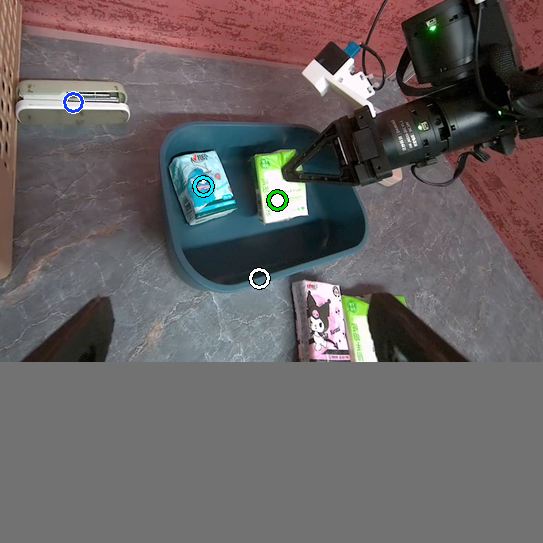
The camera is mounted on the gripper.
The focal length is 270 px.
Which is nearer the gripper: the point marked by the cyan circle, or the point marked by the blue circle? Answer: The closer one is the point marked by the cyan circle.
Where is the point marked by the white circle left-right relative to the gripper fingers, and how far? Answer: Estimate: 1.6 cm right.
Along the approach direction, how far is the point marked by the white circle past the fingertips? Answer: Roughly 10.2 cm ahead of the tips.
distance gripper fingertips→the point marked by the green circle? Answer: 21.8 cm away.
